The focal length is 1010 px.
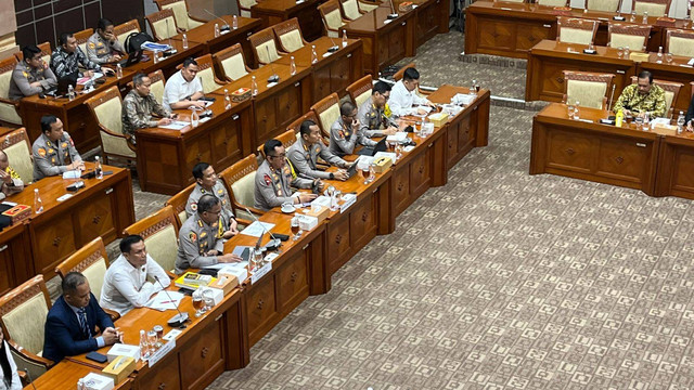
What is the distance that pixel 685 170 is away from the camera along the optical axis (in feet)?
34.1

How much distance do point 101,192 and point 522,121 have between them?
5.66 meters

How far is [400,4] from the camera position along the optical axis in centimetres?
1480

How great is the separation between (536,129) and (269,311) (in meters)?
4.21

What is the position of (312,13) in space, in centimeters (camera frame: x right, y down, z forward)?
(-53, -280, 1551)

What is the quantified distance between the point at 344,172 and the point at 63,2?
6333 mm

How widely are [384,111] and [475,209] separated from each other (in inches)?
58.5

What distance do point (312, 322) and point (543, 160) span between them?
393 centimetres

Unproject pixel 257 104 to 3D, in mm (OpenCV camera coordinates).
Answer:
(-1016, -1028, 11430)

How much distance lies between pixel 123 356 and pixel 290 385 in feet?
4.86

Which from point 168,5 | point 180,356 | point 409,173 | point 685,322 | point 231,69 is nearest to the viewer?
point 180,356

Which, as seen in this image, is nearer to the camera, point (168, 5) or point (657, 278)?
point (657, 278)

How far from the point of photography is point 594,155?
426 inches

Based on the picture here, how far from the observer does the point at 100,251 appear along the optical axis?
7.65 m

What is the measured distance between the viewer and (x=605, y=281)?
29.4 ft

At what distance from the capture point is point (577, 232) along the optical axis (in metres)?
9.85

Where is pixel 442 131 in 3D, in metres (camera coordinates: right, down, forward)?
(1.02, -0.67, 10.69)

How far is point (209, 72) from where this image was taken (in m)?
11.9

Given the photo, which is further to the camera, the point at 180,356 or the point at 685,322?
the point at 685,322

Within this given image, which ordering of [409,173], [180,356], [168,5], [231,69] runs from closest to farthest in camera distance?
[180,356] → [409,173] → [231,69] → [168,5]

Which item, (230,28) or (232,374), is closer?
(232,374)

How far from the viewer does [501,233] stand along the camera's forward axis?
985 centimetres

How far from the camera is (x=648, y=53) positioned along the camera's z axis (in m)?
12.8
